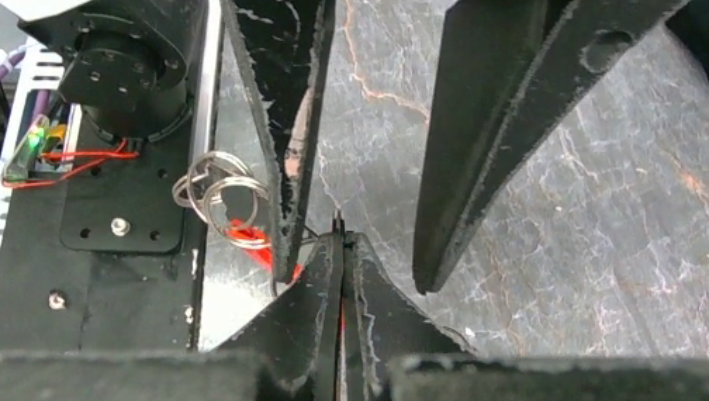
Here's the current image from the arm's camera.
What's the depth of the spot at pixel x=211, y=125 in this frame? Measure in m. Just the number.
0.398
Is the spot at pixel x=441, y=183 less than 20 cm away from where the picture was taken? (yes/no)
yes
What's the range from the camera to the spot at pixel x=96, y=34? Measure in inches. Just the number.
10.6
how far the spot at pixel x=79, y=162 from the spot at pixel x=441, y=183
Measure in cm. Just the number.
29.3
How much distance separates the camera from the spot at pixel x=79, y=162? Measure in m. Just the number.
0.370
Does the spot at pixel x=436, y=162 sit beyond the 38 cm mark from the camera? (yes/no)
no
